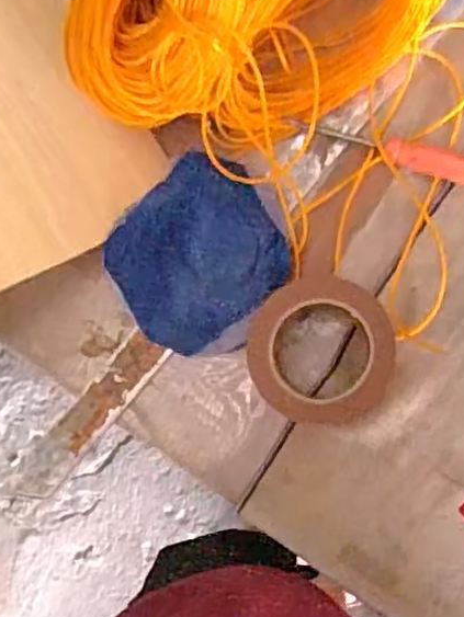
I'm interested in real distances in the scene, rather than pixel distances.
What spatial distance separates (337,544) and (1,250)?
365 mm

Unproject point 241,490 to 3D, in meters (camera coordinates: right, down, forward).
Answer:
(0.008, 0.154, 0.592)

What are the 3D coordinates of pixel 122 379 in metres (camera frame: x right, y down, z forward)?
(-0.094, 0.062, 0.617)

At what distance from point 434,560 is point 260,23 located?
0.44 m

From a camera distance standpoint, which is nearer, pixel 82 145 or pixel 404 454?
pixel 404 454

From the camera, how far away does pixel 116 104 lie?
1.878 feet

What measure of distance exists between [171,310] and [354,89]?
239mm

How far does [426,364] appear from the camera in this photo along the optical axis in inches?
22.38

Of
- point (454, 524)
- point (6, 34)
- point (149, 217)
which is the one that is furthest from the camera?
point (6, 34)

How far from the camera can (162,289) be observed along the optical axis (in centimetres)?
61.0

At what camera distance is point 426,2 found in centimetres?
56.9

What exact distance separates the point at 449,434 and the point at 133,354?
275 millimetres

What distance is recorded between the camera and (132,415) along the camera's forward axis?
0.61 m

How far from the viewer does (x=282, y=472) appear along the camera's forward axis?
590 millimetres

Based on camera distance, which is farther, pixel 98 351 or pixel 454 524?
pixel 98 351

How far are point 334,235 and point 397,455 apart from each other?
0.632 ft

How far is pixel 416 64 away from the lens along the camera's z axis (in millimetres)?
602

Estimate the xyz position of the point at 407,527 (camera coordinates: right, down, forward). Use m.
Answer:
(0.145, 0.181, 0.564)

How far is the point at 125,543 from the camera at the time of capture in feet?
4.53

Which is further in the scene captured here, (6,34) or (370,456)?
(6,34)

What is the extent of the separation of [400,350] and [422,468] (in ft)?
0.33

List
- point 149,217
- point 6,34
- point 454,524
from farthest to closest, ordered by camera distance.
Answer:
point 6,34, point 149,217, point 454,524

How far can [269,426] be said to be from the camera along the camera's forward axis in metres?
0.59
